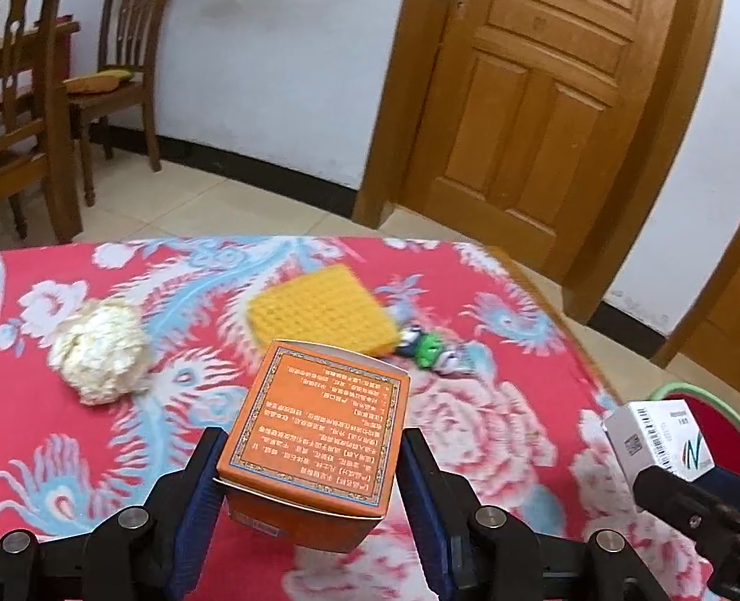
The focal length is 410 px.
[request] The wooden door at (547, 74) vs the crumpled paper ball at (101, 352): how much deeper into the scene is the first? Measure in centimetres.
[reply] 106.8cm
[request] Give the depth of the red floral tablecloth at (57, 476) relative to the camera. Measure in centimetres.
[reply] 15.5cm
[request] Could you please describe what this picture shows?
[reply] A black gripper holds an orange box with printed text above a table with a crumpled white wad, a yellow textured item and some small colourful objects on it, while a white box is near another gripper at the right edge.
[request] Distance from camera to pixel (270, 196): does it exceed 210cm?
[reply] no
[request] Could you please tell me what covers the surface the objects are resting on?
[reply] A red floral tablecloth.
